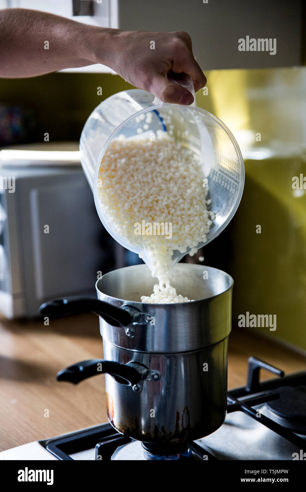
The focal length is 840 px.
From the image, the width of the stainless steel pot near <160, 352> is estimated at 18.2 centimetres.
